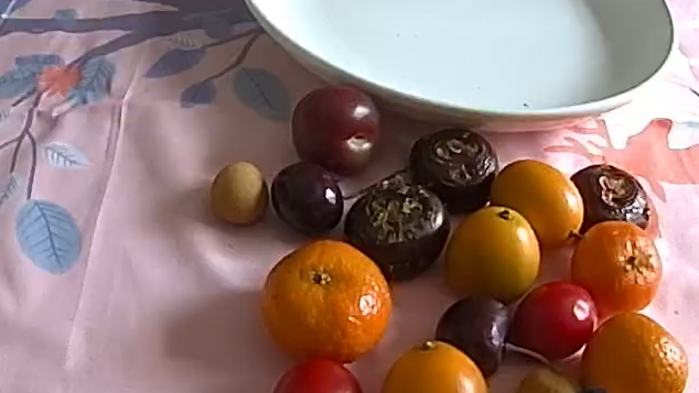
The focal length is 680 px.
**Question:** If the white plate at pixel (465, 4) stays put, does the orange fruit at pixel (324, 297) need a nudge closer to the camera or farther from the camera to meet it?
**Answer:** Farther

**Question:** With the orange fruit at pixel (324, 297) as the goal, is the required motion of the white plate at pixel (465, 4) to the left or to the right in the image?
**Answer:** Left

**Question:** Does moving the white plate at pixel (465, 4) to where the large orange mandarin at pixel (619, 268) is mean moving it farther from the camera or closer to the camera?
**Answer:** Closer

**Question:** If the robot picked up the large orange mandarin, would it need to carry it left or right to reach the white plate at pixel (465, 4)?
**Answer:** Left

**Question:** Does the width of the orange fruit at pixel (324, 297) fall short of 100 mm?
**Answer:** Yes

